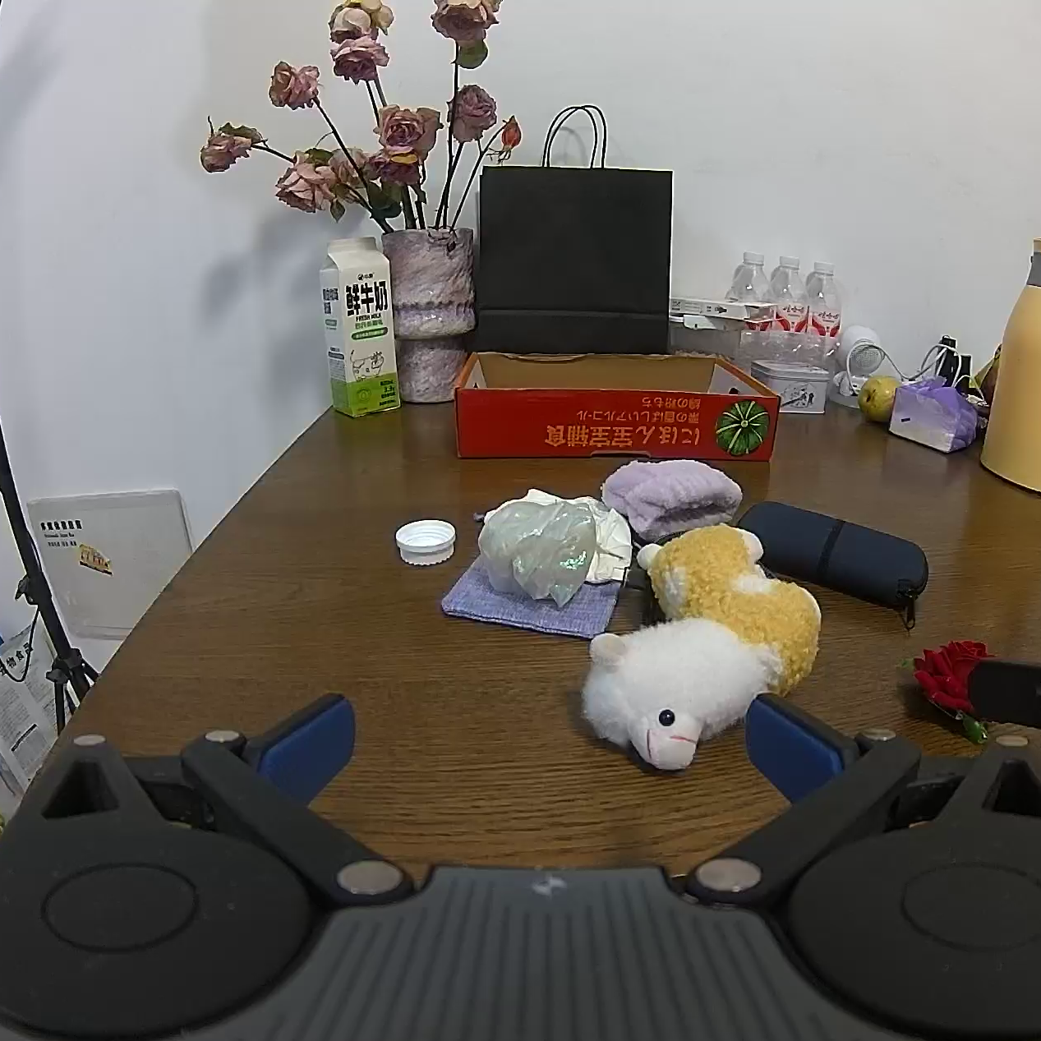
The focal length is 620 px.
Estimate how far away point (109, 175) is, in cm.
69.4
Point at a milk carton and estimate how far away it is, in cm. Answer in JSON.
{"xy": [355, 276], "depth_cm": 68.7}
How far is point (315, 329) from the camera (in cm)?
86.6
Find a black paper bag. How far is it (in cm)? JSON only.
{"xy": [574, 264], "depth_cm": 74.5}
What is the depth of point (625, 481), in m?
0.420
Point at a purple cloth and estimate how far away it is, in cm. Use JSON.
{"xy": [665, 499], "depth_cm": 40.2}
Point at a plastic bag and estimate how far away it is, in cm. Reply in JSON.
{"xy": [537, 550], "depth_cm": 33.7}
